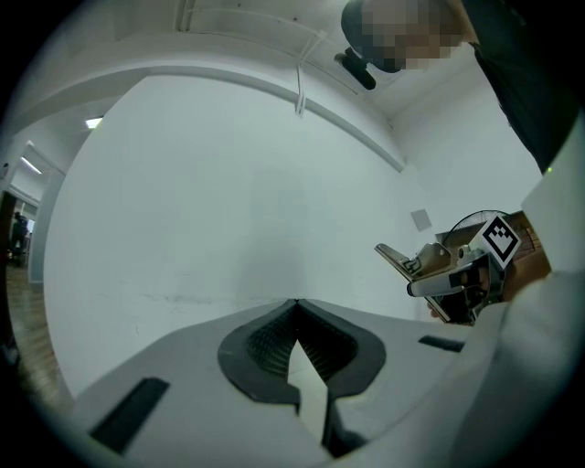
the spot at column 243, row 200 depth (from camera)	43.9 cm
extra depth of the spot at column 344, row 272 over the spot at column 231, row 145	10.3 cm
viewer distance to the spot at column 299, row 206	53.2 cm
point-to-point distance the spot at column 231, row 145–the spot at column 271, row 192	24.9 cm
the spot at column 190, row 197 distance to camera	36.4 cm
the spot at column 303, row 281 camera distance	47.1 cm
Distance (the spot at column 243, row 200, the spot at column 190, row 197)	17.0 cm
